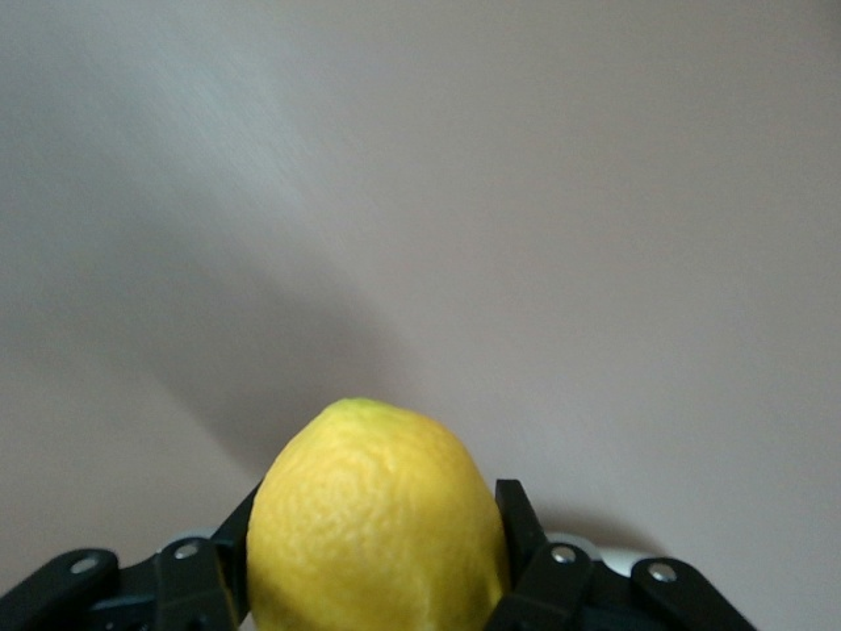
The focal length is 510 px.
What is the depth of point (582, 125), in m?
0.233
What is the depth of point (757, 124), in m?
0.245
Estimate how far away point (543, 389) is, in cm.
23.3
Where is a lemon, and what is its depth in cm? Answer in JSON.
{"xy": [375, 526], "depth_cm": 10.5}
